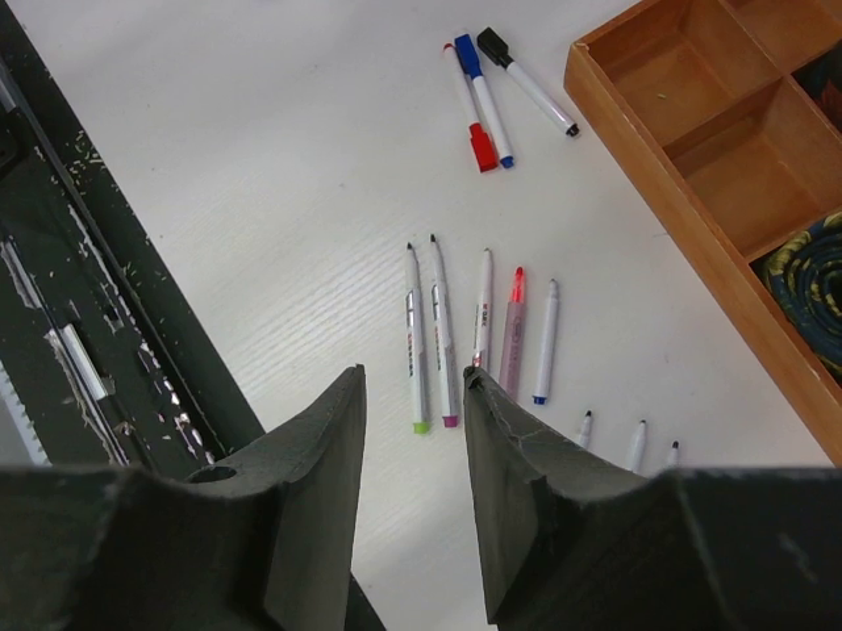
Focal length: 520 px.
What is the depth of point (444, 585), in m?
0.333
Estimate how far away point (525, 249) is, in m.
0.356
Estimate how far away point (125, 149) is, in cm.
42.8
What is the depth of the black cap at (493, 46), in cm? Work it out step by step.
Real size ≈ 3.1 cm
Edge pixels: (480, 33), (510, 63)
Size in the image = sqrt((510 - 480)^2 + (63 - 33)^2) = 42 px
Distance from the camera = focal length * real size / size in the image = 520 * 3.1 / 42 = 38.4 cm
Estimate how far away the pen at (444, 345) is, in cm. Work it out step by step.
Real size ≈ 13.1 cm
Edge pixels: (435, 239), (451, 426)
Size in the image = sqrt((451 - 435)^2 + (426 - 239)^2) = 188 px
Distance from the camera = focal length * real size / size in the image = 520 * 13.1 / 188 = 36.2 cm
